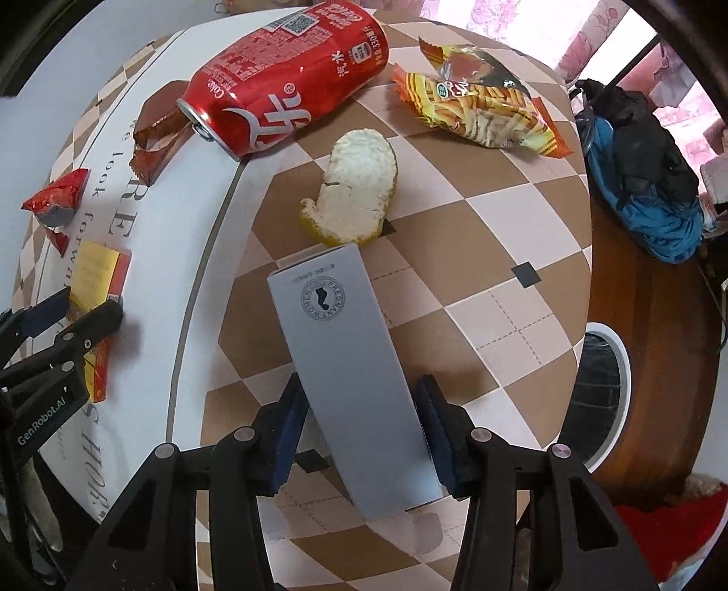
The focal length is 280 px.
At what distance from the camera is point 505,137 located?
121 millimetres

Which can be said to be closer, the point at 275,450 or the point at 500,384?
the point at 275,450

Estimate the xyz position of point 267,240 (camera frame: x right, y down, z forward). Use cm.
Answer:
(-4.7, -3.4, 13.0)

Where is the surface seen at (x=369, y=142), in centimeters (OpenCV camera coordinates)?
(0.4, -8.1, 12.0)

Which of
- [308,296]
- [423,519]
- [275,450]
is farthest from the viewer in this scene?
[423,519]

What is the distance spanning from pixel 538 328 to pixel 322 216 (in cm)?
12.1

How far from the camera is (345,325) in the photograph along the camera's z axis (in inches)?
3.53

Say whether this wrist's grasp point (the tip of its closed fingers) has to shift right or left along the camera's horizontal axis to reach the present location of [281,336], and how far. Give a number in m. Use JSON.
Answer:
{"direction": "left", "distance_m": 0.038}

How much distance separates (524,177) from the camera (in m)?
0.133

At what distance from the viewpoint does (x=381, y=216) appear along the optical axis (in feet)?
0.407

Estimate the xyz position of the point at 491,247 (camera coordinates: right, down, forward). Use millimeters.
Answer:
(65, -31, 129)

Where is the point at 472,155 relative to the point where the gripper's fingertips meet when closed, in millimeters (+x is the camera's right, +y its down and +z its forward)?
(62, -124, 4)

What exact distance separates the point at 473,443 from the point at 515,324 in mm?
79

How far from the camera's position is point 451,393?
124 millimetres

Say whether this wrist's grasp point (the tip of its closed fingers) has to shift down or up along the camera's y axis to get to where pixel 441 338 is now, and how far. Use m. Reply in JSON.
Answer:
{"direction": "up", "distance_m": 0.023}

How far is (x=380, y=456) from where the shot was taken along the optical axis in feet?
0.286

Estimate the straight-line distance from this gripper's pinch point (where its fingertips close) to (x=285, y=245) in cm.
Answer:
7.7

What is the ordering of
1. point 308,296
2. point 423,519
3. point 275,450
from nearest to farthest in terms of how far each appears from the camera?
point 275,450 → point 308,296 → point 423,519

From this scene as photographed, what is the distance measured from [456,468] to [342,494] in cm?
8.4

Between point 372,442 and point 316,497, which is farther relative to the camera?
point 316,497

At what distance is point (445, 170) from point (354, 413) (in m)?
0.126

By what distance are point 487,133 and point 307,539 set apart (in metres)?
0.249

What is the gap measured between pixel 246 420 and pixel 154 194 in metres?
0.151

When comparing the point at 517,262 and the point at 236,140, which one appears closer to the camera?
the point at 236,140

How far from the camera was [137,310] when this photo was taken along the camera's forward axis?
5.04 inches

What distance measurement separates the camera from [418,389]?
111 millimetres

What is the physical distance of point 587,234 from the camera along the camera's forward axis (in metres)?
0.131
